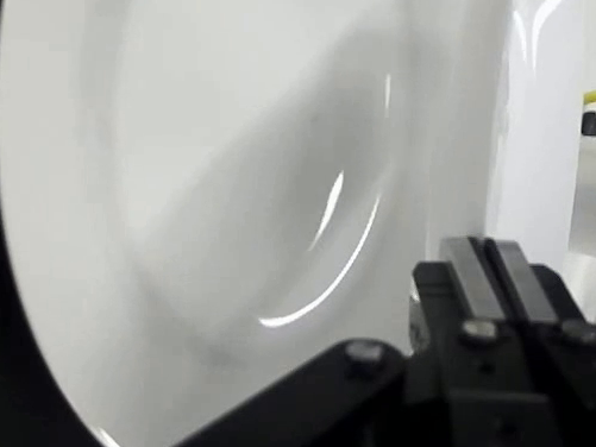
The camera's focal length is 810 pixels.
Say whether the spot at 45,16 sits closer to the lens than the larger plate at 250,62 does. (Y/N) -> Y.
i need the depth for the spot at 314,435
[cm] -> About 10.1 cm.
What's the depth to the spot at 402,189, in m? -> Around 0.332 m.
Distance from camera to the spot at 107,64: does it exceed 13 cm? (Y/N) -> Y.
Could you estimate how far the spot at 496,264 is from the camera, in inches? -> The camera is 6.3 in from the spot at 496,264.
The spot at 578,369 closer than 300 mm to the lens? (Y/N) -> Y.
